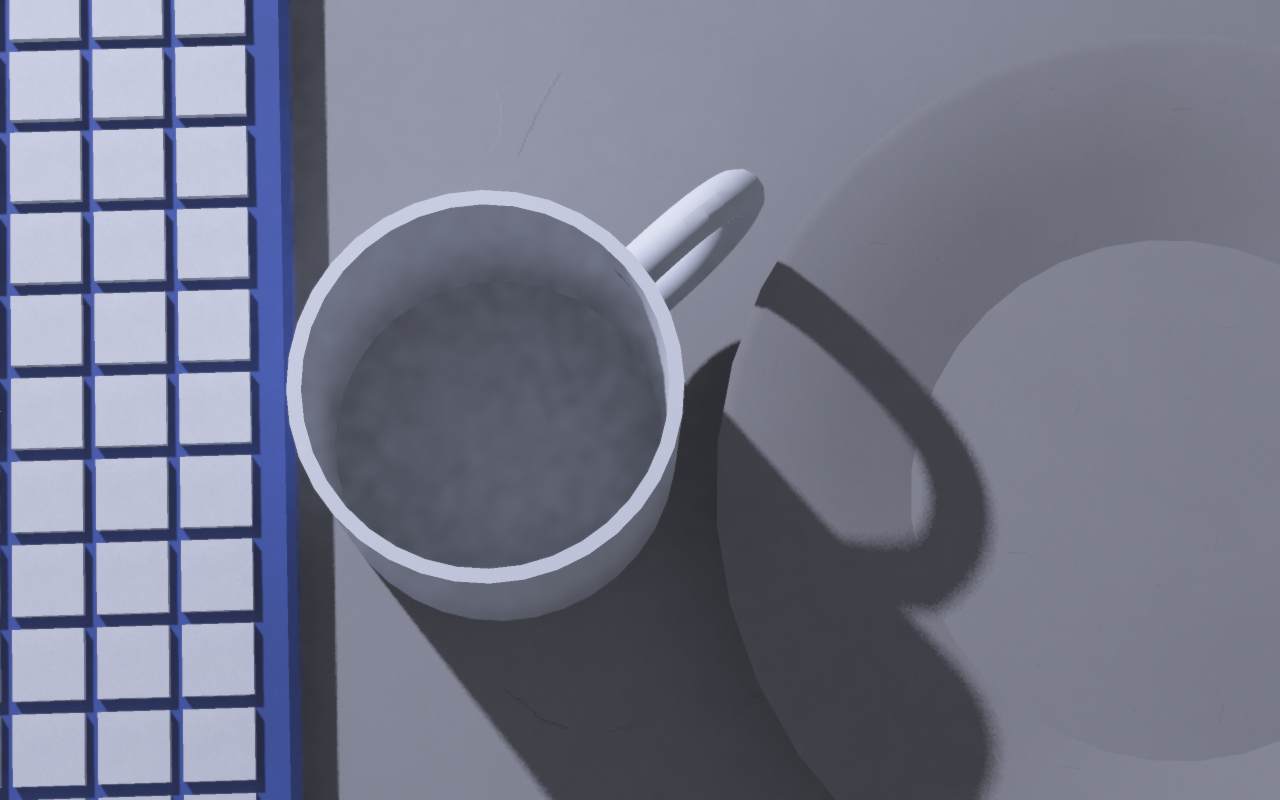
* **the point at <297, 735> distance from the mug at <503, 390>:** 9.2 cm
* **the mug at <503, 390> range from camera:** 79.2 cm
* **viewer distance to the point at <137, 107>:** 78.8 cm
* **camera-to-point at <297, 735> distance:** 77.2 cm
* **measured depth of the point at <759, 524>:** 77.5 cm
